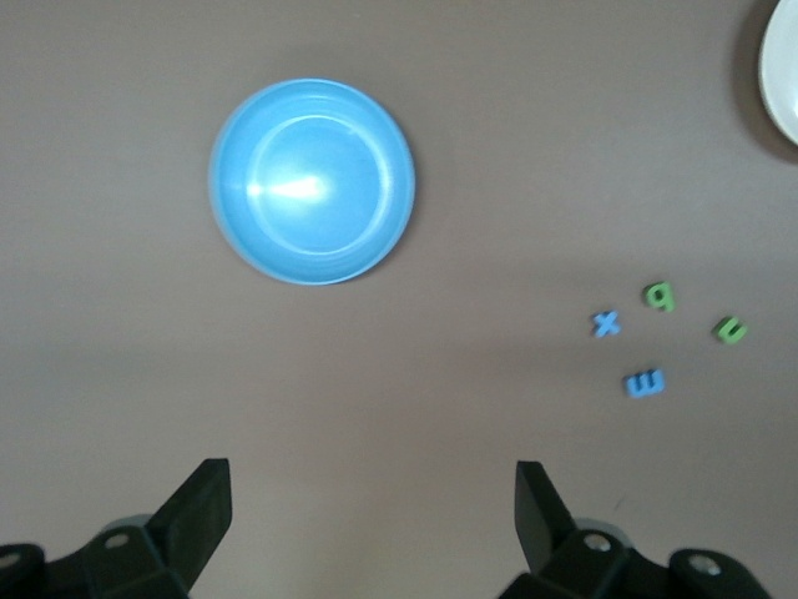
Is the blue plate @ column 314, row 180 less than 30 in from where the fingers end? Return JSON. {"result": true}
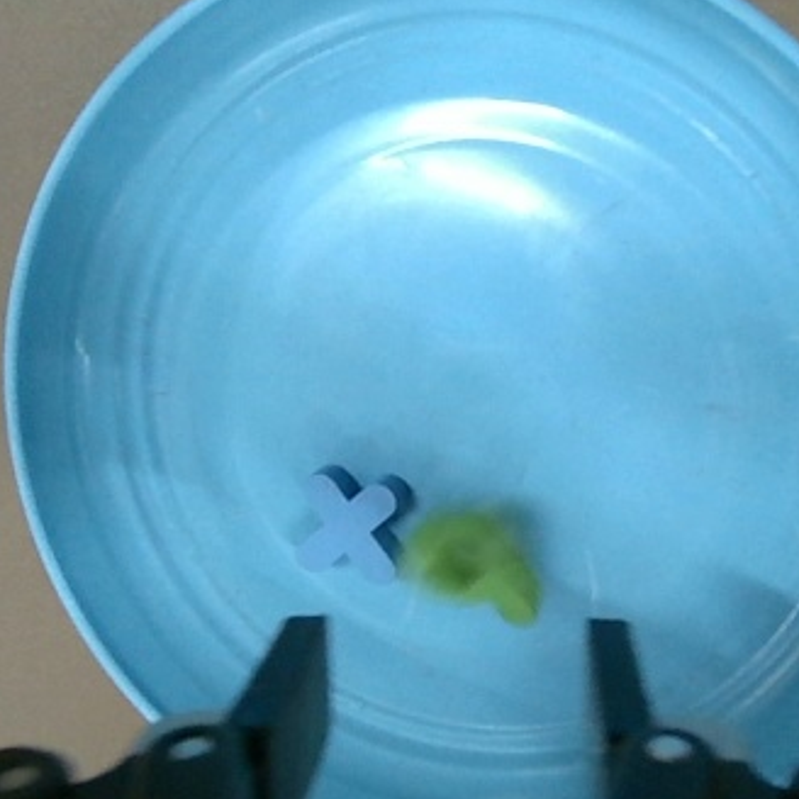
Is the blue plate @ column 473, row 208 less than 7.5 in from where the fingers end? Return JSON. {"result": true}
